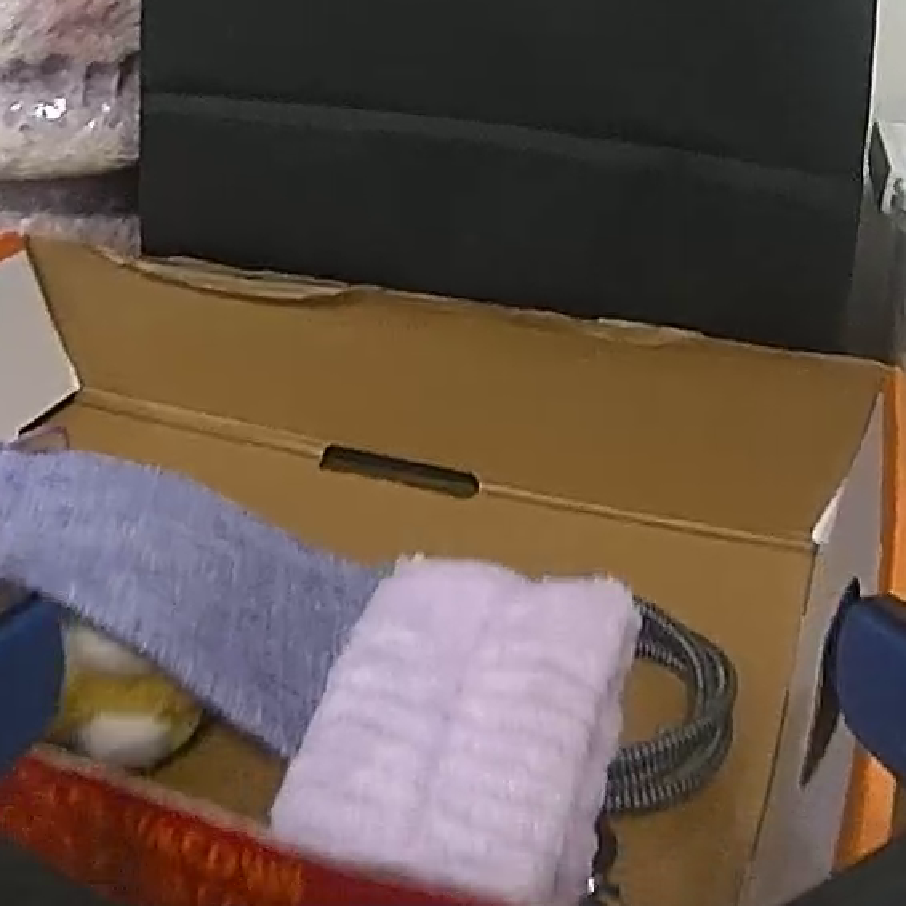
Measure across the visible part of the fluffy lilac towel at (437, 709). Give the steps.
True size ≈ 5.7 cm
Edge pixels: (329, 682), (613, 754)
Apparent size = √((613 - 329)² + (754 - 682)²) = 293 px
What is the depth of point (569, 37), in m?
0.362
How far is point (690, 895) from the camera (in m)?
0.249
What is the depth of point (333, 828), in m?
0.199
